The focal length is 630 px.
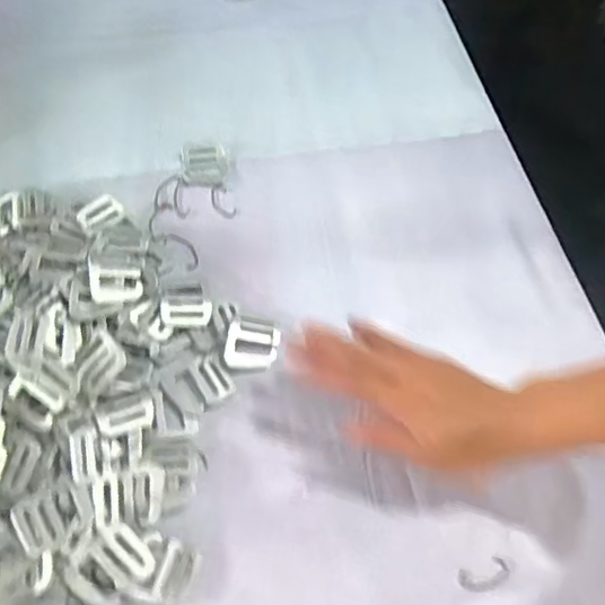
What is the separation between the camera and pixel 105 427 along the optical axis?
424 mm

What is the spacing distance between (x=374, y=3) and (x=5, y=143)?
0.42m

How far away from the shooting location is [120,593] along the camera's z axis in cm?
38.4

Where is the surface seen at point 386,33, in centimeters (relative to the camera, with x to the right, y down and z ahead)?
(9.0, -28.9, 67.2)

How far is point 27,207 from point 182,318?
178 millimetres

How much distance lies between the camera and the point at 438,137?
1.956 feet

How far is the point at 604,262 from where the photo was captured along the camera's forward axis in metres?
1.59

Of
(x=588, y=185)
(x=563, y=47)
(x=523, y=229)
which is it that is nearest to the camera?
(x=523, y=229)

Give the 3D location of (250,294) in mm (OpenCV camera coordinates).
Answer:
(-42, -7, 498)

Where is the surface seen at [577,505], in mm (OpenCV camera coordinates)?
(181, 133, 416)

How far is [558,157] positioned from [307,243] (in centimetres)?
123.2

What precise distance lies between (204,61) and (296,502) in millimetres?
445

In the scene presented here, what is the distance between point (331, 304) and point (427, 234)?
0.11 m

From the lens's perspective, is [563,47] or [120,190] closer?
[120,190]

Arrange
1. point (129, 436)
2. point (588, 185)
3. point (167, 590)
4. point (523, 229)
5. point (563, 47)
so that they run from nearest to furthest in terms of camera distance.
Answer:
point (167, 590), point (129, 436), point (523, 229), point (563, 47), point (588, 185)

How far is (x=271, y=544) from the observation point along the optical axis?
40.6cm

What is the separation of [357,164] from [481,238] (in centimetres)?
13.0

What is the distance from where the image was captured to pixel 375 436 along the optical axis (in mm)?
391

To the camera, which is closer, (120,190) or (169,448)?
(169,448)

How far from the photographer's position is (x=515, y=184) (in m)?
0.56

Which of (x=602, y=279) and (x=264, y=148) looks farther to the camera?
(x=602, y=279)

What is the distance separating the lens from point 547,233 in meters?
0.54

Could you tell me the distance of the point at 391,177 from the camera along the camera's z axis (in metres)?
0.57
